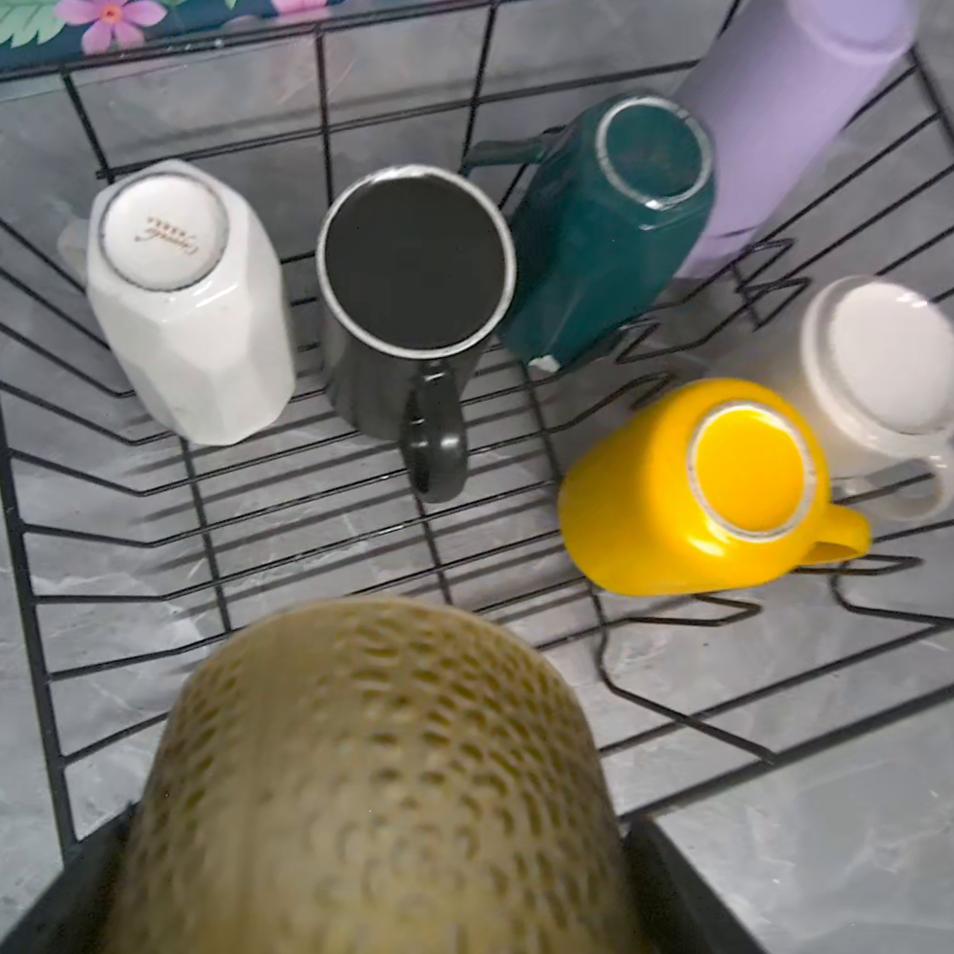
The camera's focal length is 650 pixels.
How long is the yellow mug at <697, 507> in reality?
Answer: 11.4 cm
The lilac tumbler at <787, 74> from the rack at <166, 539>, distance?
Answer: 34.7 cm
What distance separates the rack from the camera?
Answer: 34.3 cm
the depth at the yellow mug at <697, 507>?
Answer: 24.3 cm
